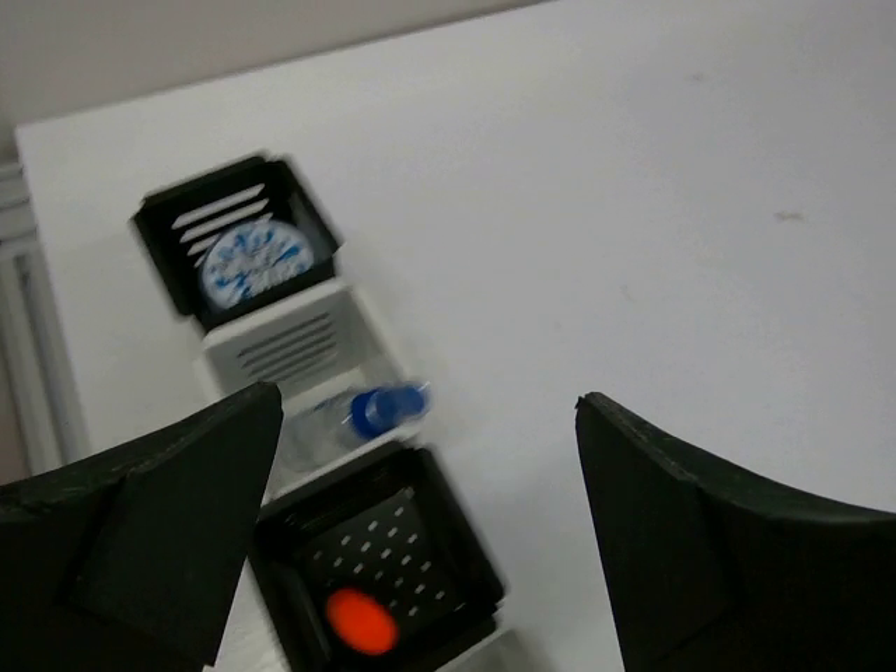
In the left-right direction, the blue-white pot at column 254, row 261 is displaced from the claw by 104 mm to the left.
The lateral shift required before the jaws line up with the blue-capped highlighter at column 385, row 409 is 21 mm to the left.
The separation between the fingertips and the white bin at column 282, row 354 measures 163 mm.
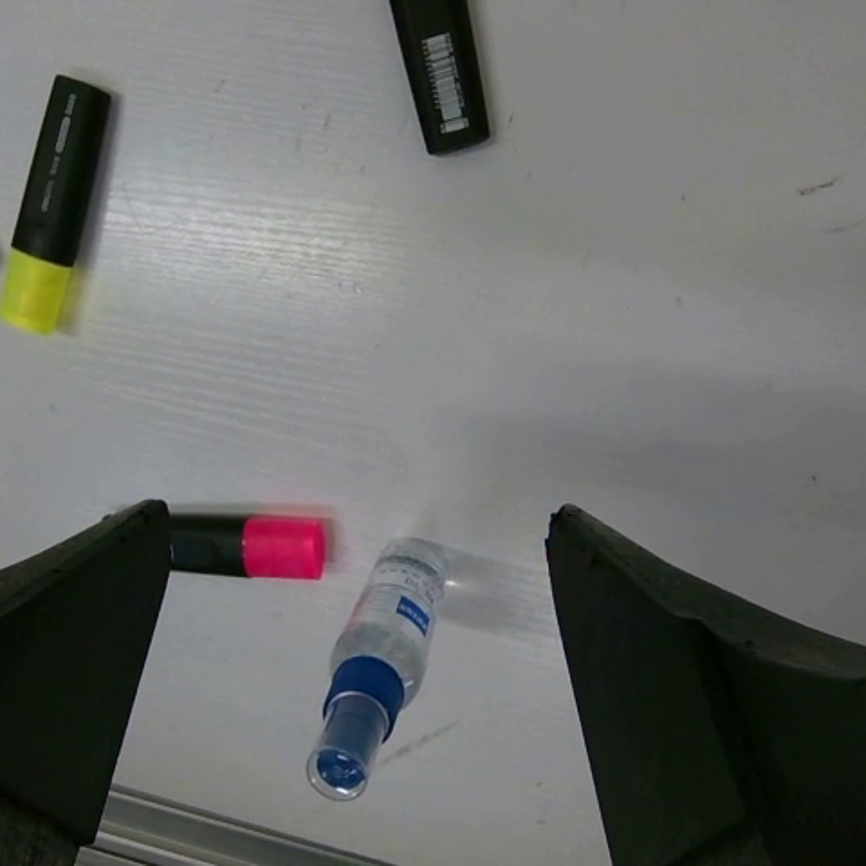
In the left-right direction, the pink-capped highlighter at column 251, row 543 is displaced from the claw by 51 mm to the left.
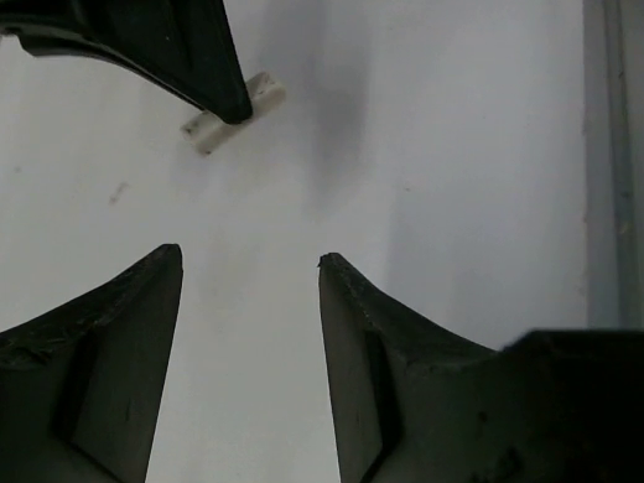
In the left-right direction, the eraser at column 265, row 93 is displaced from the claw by 4 mm to the right.
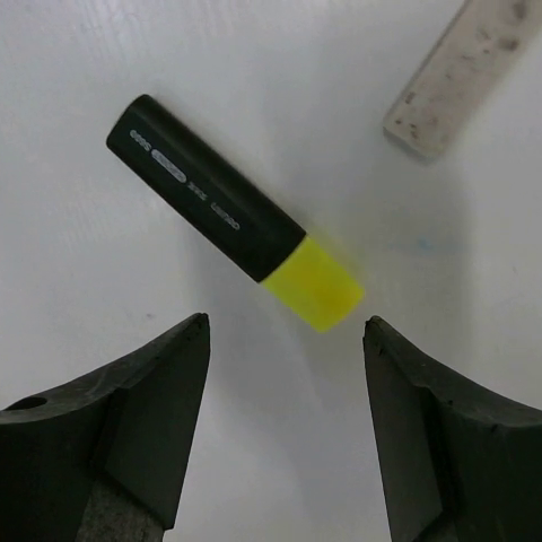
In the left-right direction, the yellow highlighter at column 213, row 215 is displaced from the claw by 25 mm to the left.
